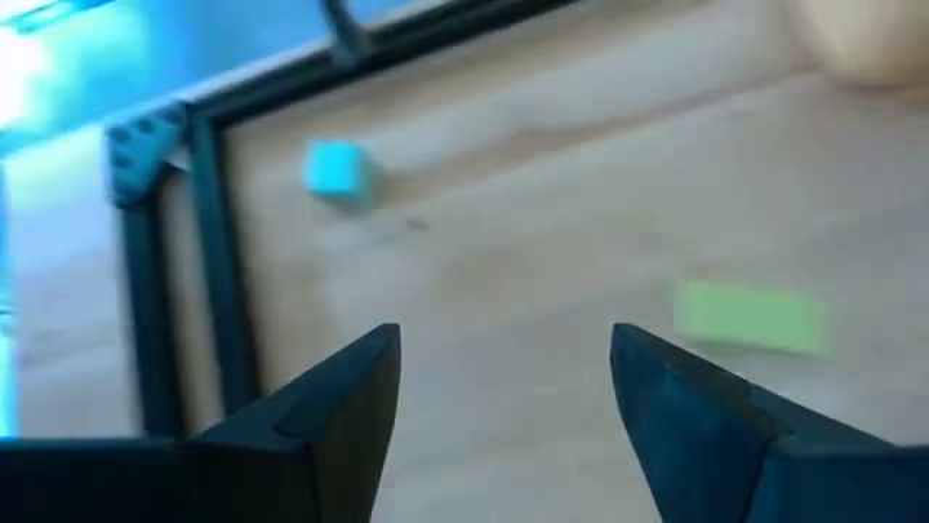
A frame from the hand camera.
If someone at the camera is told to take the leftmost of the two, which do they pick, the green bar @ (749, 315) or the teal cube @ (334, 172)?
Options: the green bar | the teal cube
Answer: the teal cube
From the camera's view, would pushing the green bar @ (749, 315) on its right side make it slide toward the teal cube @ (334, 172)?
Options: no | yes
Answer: yes
